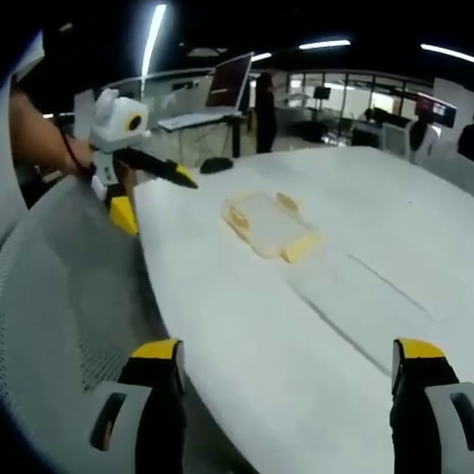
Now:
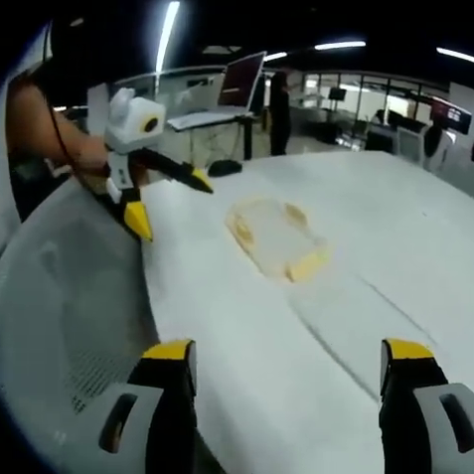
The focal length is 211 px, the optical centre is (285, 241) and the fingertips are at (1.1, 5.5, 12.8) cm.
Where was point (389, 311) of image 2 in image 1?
[386, 290]
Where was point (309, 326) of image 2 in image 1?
[308, 301]
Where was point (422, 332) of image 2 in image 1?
[422, 310]
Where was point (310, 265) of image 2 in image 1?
[304, 247]
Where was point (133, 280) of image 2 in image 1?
[134, 269]
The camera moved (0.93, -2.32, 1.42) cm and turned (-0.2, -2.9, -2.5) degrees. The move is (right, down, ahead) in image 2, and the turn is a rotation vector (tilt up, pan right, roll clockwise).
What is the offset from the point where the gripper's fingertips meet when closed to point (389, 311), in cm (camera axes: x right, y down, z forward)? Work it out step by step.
Same point in image 1: (386, 290)
Lens distortion: too large to triangulate
Depth ≈ 23.5 cm
Right of the camera ≈ 13.2 cm
Down from the camera ≈ 8.9 cm
From the fingertips = (right, down, depth) - fingertips = (13.2, 8.9, 23.5) - (1.1, 5.5, 12.8) = (12.1, 3.4, 10.7) cm
Between the fingers? no
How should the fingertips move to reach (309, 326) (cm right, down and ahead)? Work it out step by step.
Same point in image 1: (308, 301)
Lens distortion: too large to triangulate
Depth ≈ 21.8 cm
Right of the camera ≈ 2.7 cm
Down from the camera ≈ 9.4 cm
From the fingertips = (right, down, depth) - fingertips = (2.7, 9.4, 21.8) - (1.1, 5.5, 12.8) = (1.6, 3.9, 9.0) cm
Between the fingers? no
